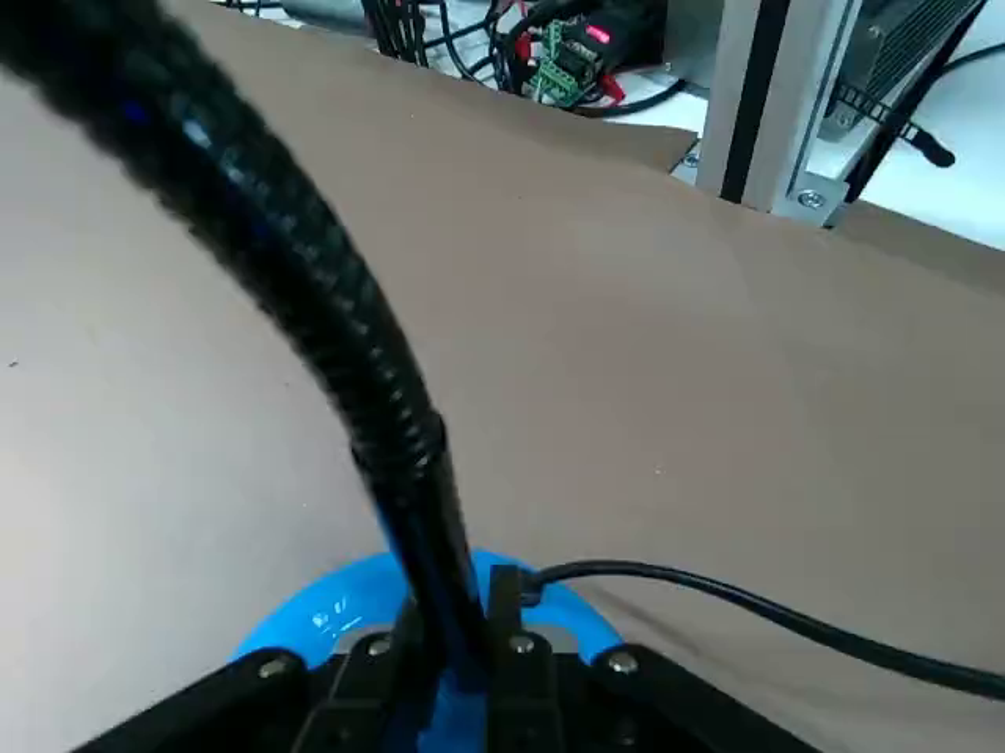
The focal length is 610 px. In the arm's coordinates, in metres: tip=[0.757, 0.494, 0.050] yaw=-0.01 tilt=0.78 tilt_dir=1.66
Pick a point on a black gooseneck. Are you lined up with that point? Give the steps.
Black gooseneck: at (314, 314)
Spot straight below the gripper: (490, 634)
Offset right in the picture ≈ 0.004 m
Offset up in the picture ≈ -0.016 m, after correcting for the viewing angle (in raw pixels, the point is above the landing spot)
Picture right, in the arm's axes = (cos(yaw), sin(yaw)) = (cos(-0.01), sin(-0.01)) = (1.000, -0.010)
Picture up, in the arm's axes = (-sin(yaw), cos(yaw)) = (0.010, 1.000)
Move = offset right × picture right + offset up × picture up = 0.004 × (1.000, -0.010) + (-0.016) × (0.010, 1.000) = (0.004, -0.016) m
Target = tip + move = (0.757, 0.494) + (0.004, -0.016) = (0.761, 0.478) m
Length of the move = √(0.004² + (-0.016)²) = 0.016 m
Lined up (within 0.02 m)? 0.016 < 0.02, so yes
